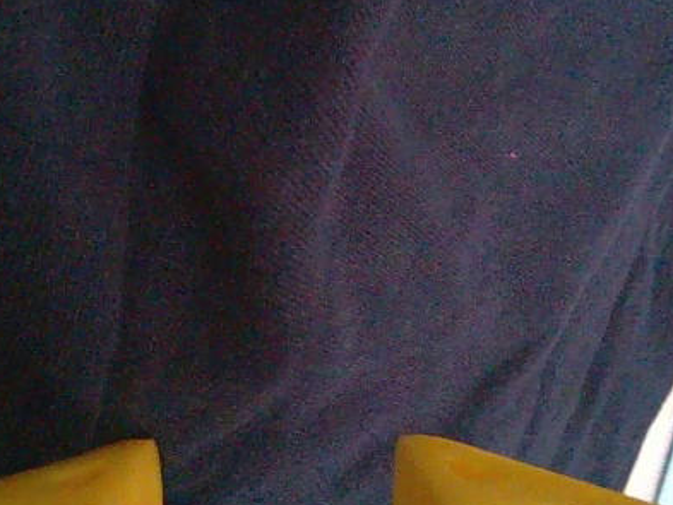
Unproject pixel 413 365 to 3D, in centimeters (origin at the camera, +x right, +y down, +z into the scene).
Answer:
(1.4, 2.1, 13.2)

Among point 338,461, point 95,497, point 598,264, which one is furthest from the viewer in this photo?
point 598,264

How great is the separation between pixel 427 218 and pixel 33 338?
0.067 meters

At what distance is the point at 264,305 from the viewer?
0.093m

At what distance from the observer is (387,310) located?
11.9 cm

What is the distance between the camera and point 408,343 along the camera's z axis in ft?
0.420

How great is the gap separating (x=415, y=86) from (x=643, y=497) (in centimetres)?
27.6

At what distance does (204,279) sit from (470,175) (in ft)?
0.185

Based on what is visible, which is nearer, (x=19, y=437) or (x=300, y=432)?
(x=19, y=437)

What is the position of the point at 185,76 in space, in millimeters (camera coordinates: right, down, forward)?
(-17, -20, 75)

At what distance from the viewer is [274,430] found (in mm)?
108

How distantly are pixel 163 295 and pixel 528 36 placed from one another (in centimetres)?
7.7

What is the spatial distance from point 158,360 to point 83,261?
0.065ft

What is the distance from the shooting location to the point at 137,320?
85mm

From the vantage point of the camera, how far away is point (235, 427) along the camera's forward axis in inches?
3.94

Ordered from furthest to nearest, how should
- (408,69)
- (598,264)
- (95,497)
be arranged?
(598,264) → (408,69) → (95,497)

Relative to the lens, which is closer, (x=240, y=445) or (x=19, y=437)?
(x=19, y=437)

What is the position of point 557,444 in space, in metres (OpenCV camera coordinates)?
(0.064, 0.056, 0.206)

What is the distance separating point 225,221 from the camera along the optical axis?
0.278 ft

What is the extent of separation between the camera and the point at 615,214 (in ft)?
0.536

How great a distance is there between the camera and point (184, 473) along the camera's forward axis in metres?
0.098

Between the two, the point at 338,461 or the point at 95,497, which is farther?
the point at 338,461

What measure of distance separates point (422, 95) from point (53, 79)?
0.192 feet
